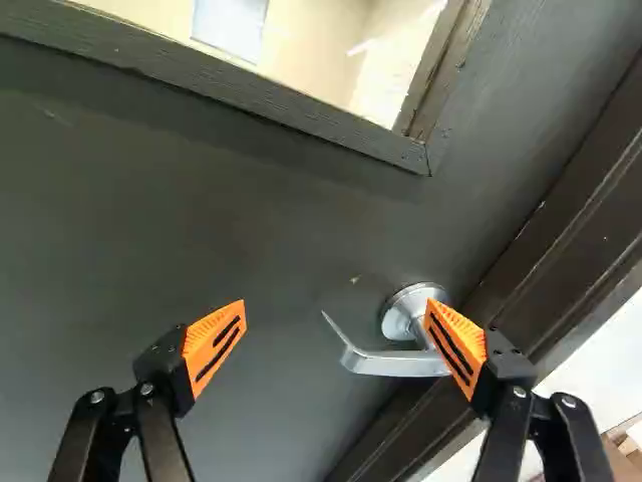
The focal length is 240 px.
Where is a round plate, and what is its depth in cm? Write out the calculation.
Pixel: (404, 306)
Edge pixels: (385, 336), (434, 283)
Apparent span = sqrt((434 - 385)^2 + (336 - 283)^2) = 72 px
True span: about 8.3 cm
Depth = focal length * true span / apparent span = 240 * 8.3 / 72 = 27.7 cm
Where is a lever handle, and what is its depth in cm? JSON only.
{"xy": [384, 364], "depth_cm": 20.0}
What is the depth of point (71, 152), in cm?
13.3
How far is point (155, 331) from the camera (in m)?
0.21
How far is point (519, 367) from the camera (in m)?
0.11
